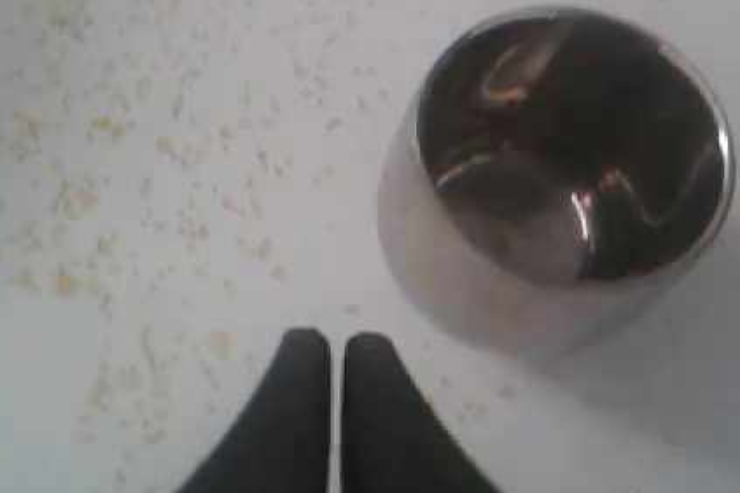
Where along the depth axis is the small steel cup, counting from the camera?
=> About 248 millimeters from the camera.
Measure the width of the small steel cup from the image.
=> Roughly 84 millimeters.
